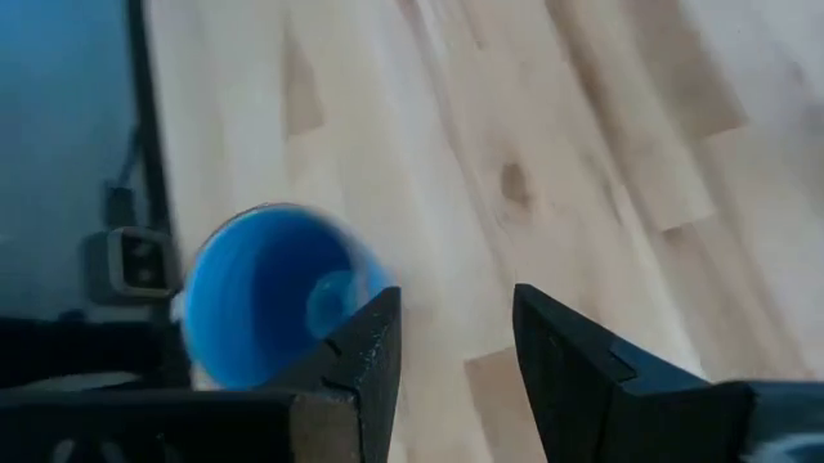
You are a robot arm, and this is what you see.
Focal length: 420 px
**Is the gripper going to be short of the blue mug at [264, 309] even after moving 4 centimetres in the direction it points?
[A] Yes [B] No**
A

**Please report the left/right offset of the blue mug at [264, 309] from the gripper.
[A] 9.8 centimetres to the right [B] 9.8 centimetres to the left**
B

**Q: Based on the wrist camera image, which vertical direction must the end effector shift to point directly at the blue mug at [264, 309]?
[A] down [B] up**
A

